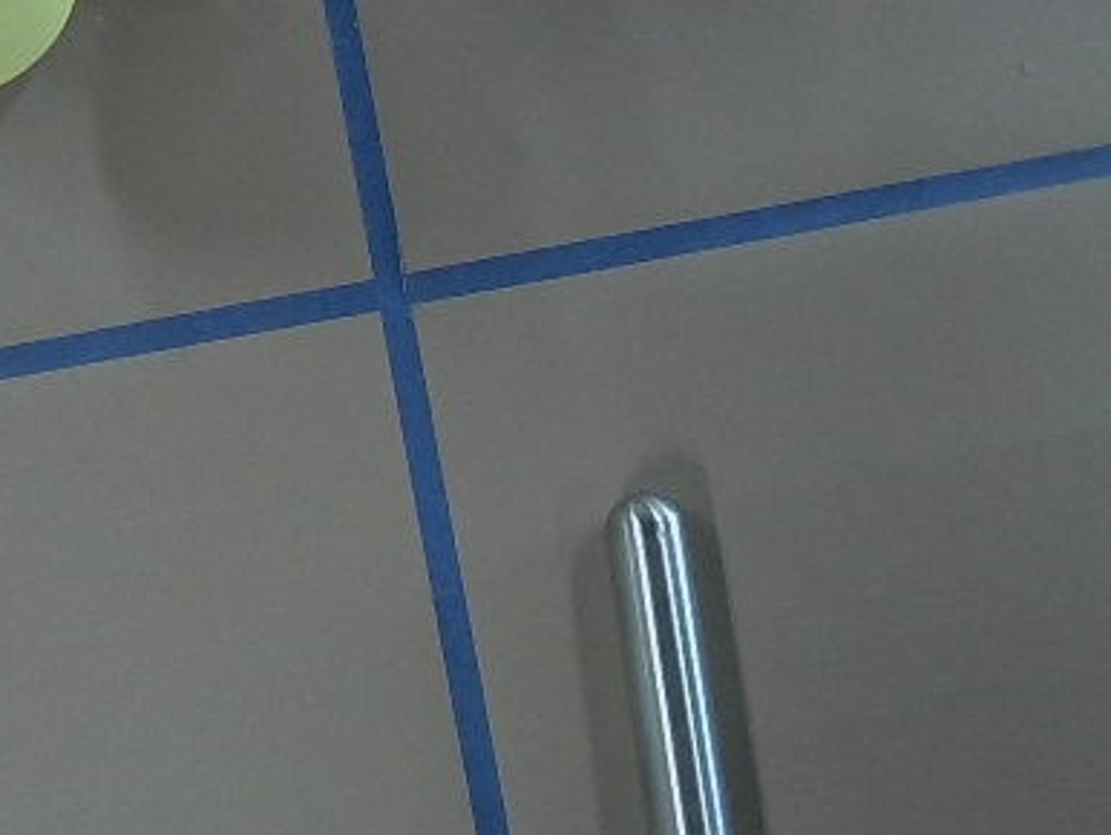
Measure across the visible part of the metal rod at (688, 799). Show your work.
Real size ≈ 2.2 cm
Endpoints: (649, 805), (726, 794)
Size in pixels = √((726 - 649)² + (805 - 794)²) = 78 px
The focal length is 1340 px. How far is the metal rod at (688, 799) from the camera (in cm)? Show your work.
Depth = focal length × real size / size in pixels = 1340 × 2.2 / 78 = 37.8 cm
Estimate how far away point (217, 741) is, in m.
0.403
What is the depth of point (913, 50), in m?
0.414
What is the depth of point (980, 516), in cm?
40.8
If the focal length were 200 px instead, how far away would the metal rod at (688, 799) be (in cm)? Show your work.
Depth = focal length × real size / size in pixels = 200 × 2.2 / 78 = 5.6 cm
